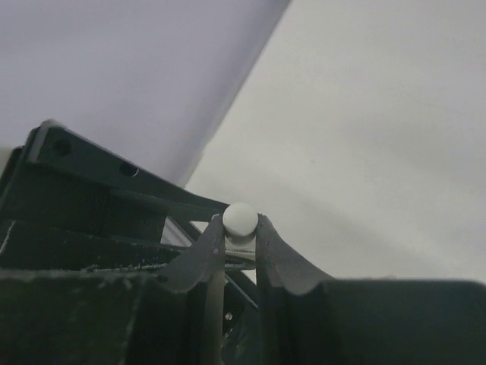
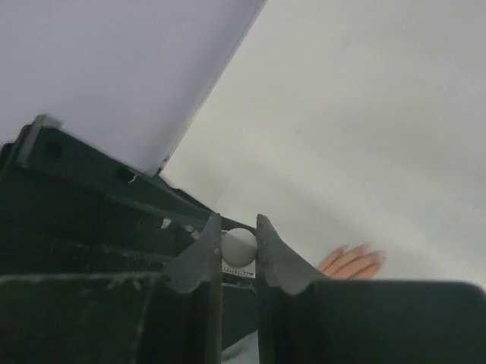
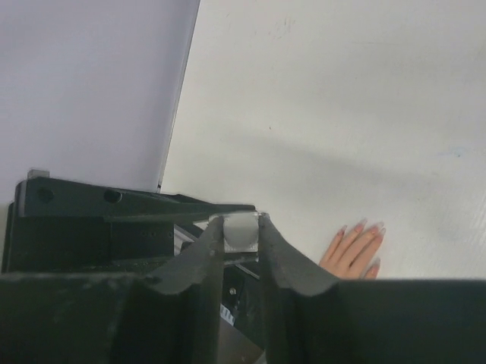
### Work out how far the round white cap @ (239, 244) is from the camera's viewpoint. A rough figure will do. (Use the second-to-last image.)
approx. 0.12 metres

